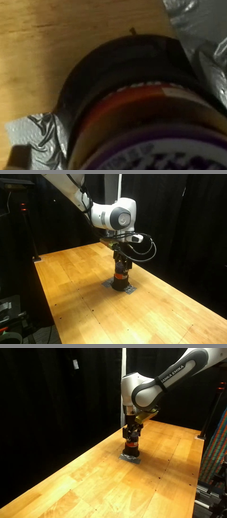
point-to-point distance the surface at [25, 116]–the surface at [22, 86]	0.020 meters
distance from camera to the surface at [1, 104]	0.258 meters
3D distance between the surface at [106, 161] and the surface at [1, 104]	0.144 meters
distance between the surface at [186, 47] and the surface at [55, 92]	0.082 meters
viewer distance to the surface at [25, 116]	0.260 meters
